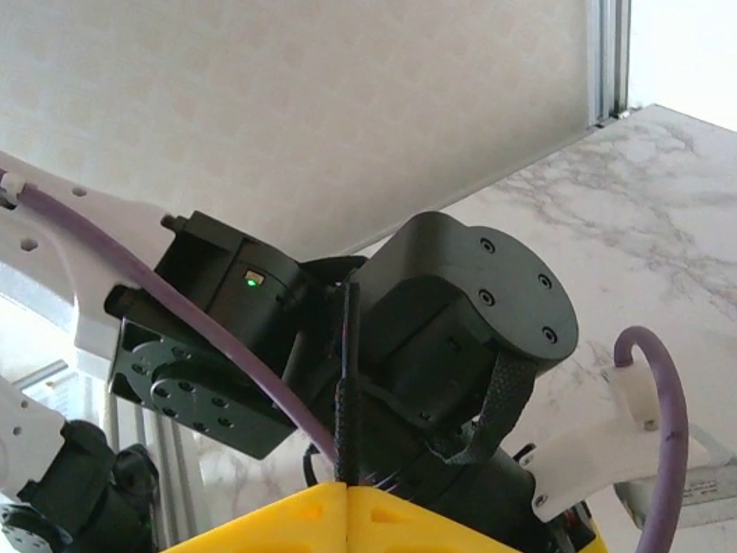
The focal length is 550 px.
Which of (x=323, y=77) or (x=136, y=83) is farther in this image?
(x=323, y=77)

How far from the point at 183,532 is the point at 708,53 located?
2.483 feet

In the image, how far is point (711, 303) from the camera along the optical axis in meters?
0.49

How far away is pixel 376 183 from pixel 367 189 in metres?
0.01

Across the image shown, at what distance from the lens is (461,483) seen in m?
0.20

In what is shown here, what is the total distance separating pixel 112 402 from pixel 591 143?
26.67 inches

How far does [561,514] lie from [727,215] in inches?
19.03

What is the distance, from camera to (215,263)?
209 mm

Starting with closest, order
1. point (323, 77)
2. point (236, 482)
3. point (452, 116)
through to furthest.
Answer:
1. point (236, 482)
2. point (323, 77)
3. point (452, 116)

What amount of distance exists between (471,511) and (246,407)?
0.299 ft

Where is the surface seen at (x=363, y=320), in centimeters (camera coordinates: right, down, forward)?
(-0.2, 1.4, 17.9)

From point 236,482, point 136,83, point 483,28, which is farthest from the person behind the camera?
point 483,28

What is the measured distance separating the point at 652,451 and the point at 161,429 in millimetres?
495

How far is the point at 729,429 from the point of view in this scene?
405 mm

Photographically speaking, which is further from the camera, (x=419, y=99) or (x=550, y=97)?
(x=550, y=97)

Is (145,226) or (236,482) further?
(236,482)

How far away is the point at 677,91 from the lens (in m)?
0.72

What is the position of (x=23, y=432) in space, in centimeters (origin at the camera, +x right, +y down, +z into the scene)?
(-23.6, 10.6, 35.7)

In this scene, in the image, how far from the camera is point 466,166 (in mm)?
799

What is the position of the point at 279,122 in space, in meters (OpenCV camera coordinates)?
(-0.105, -0.181, 0.650)

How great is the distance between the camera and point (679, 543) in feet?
1.17

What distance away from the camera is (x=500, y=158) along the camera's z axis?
0.81 m

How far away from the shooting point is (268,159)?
0.67 m
